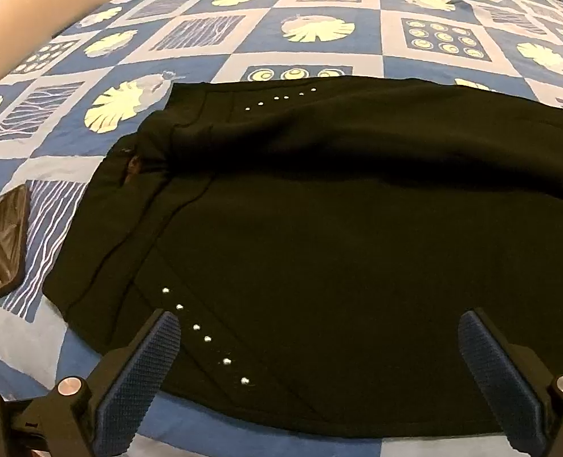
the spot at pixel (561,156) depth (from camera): 25.6 cm
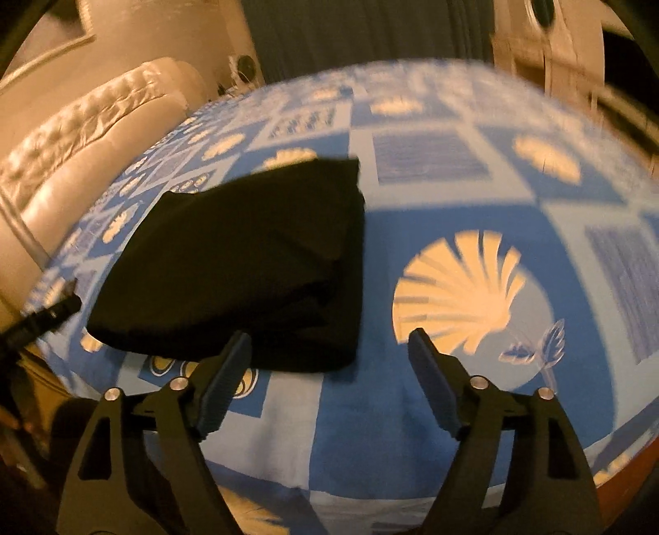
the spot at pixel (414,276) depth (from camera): 18.7 cm
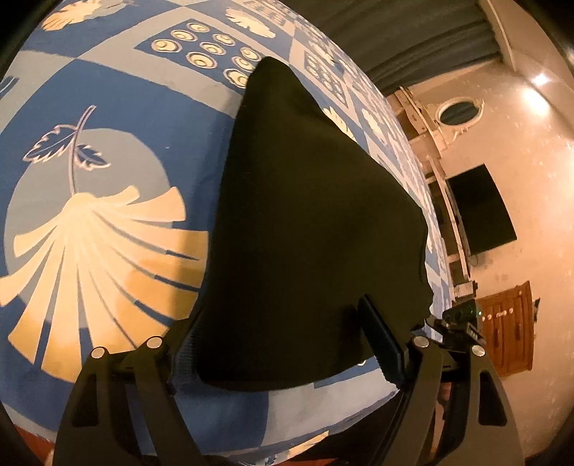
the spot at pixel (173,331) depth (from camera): 7.5 cm
